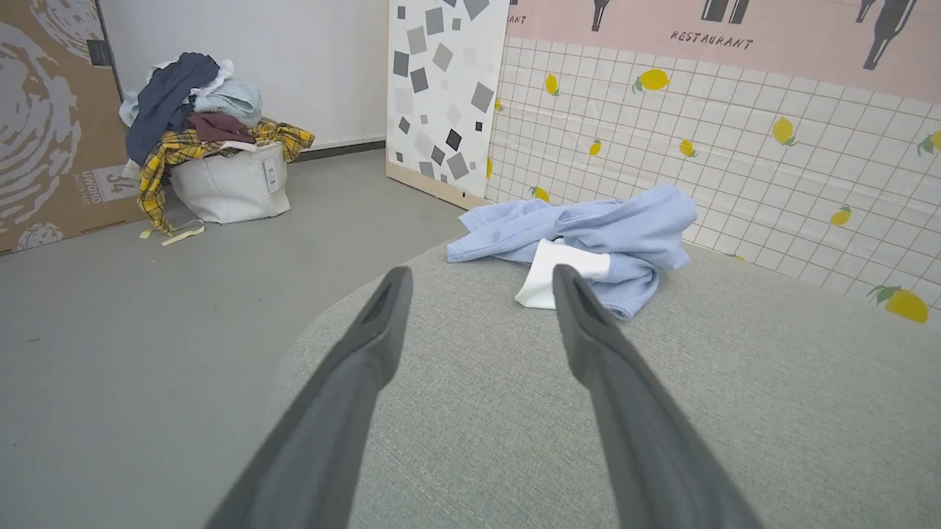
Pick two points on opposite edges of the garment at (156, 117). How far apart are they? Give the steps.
Real size ≈ 34.8 cm
Edge pixels: (131, 158), (196, 54)
Apparent size = sqrt((196 - 131)^2 + (158 - 54)^2) = 123 px
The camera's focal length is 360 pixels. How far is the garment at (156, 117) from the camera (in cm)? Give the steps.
Depth = focal length * real size / apparent size = 360 * 34.8 / 123 = 101.9 cm
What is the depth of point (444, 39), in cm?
121.3
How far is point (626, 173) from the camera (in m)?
1.02
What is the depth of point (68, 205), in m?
0.97
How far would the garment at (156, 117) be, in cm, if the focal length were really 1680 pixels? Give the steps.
Depth = focal length * real size / apparent size = 1680 * 34.8 / 123 = 475.3 cm
